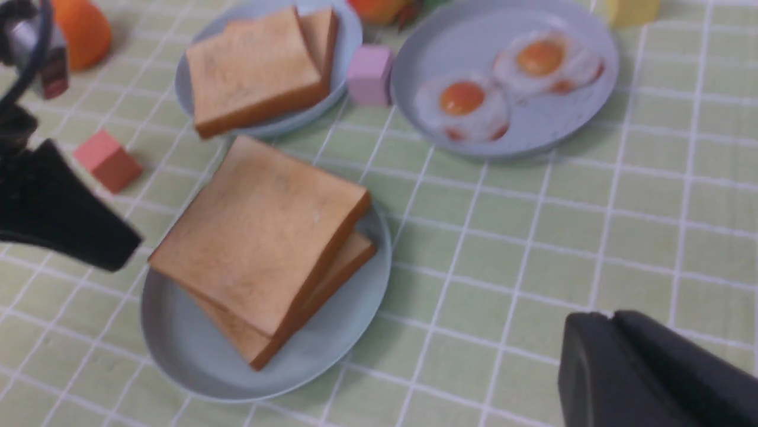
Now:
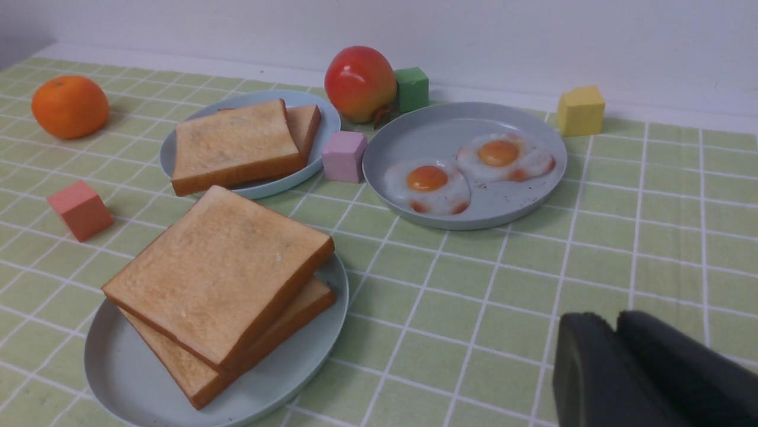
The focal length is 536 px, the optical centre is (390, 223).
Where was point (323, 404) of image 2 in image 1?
[374, 359]
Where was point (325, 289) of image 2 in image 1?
[366, 243]
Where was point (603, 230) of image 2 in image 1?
[655, 151]
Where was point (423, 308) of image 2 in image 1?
[465, 252]
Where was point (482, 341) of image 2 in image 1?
[527, 287]
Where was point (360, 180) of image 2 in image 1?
[389, 103]
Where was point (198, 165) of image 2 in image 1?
[217, 103]
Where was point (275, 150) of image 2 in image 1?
[295, 78]
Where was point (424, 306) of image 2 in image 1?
[467, 250]
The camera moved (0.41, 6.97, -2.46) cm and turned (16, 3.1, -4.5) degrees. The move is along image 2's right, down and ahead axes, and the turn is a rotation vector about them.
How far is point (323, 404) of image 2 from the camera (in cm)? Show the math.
Same point in image 1: (374, 359)
Lens distortion: small
Without the rotation = (374, 359) rotated by (-16, -3.1, 4.5) degrees = (323, 533)
Disparity in y = 533 − 404 = 129 px
Pixels from centre = 533 − 223 = 310 px
Depth = (focal length × move down − pixels from centre × move ahead) ÷ disparity = (536 × 6.97 − 310 × (-2.46)) ÷ 129 = (3735.92 − (-762.6)) ÷ 129 = 4498.52 ÷ 129 = 34.9 cm
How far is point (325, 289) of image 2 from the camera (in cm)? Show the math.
Same point in image 1: (366, 243)
Lens distortion: small
Without the rotation = (366, 243) rotated by (-16, -3.1, 4.5) degrees = (327, 396)
Disparity in y = 396 − 289 = 107 px
Pixels from centre = 396 − 223 = 173 px
Depth = (focal length × move down − pixels from centre × move ahead) ÷ disparity = (536 × 6.97 − 173 × (-2.46)) ÷ 107 = (3735.92 − (-425.58)) ÷ 107 = 4161.5 ÷ 107 = 38.9 cm
